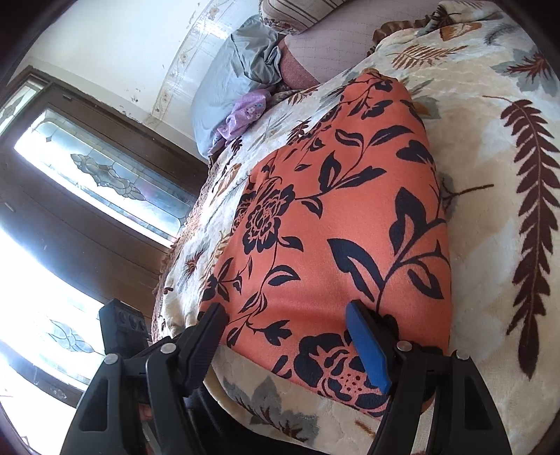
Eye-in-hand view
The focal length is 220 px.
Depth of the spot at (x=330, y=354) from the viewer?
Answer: Maybe 11.1 centimeters.
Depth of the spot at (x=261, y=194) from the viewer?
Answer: Maybe 24.9 centimeters.
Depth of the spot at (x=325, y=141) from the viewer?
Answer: Maybe 18.9 centimeters.
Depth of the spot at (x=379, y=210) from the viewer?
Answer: Maybe 11.6 centimeters.
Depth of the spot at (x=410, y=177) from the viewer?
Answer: Maybe 10.7 centimeters.
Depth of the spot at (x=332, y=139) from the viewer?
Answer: Maybe 17.9 centimeters.
